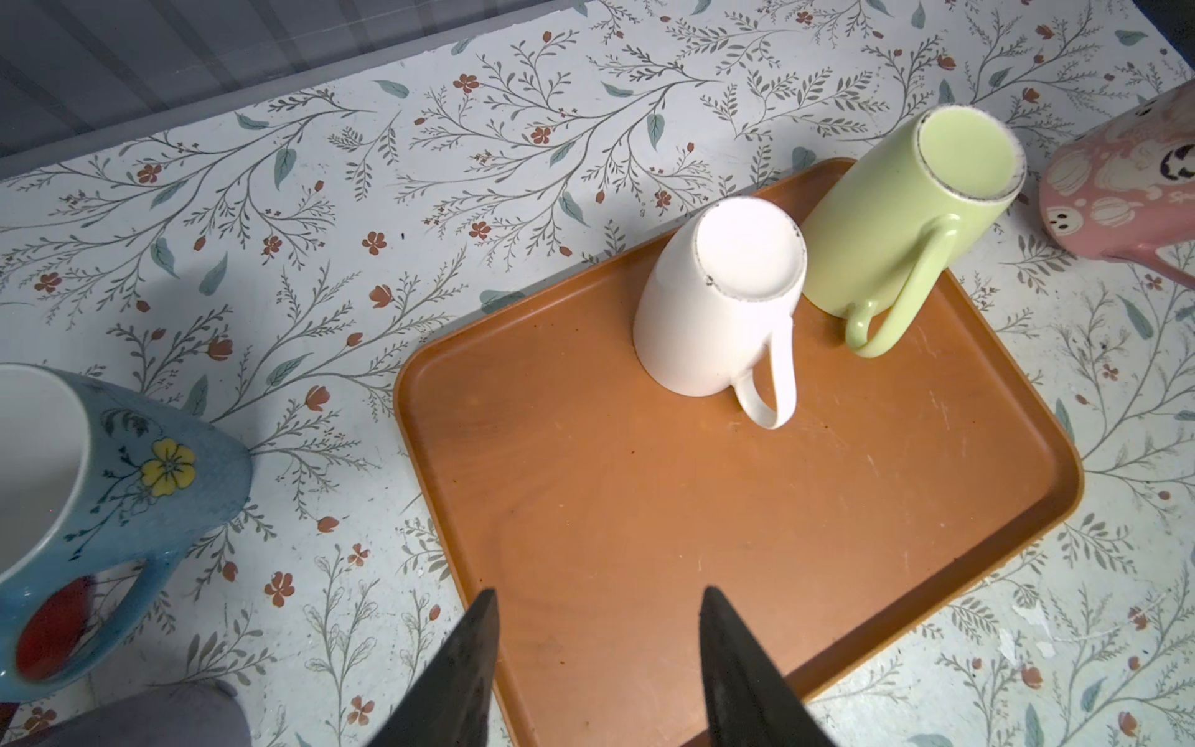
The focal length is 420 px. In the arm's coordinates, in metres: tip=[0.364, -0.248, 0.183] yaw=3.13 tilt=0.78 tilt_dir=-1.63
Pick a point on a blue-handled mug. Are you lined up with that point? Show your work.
Blue-handled mug: at (122, 475)
Where the gripper would land if lowered vertically: (586, 551)
Error right in the image ≈ -0.191 m
Error up in the image ≈ 0.034 m
Image right, in the arm's axes = (cos(yaw), sin(yaw)) = (cos(3.13), sin(3.13)) = (-1.000, 0.012)
Image up, in the arm's axes = (-sin(yaw), cos(yaw)) = (-0.012, -1.000)
Move = error right × image right + error up × image up = -0.191 × (-1.000, 0.012) + 0.034 × (-0.012, -1.000) = (0.191, -0.036) m
Goal = tip + move = (0.364, -0.248) + (0.191, -0.036) = (0.555, -0.284) m
Length of the move = √(0.191² + (-0.036)²) = 0.194 m
Lined up (within 0.02 m)? 0.194 ≥ 0.02, so no
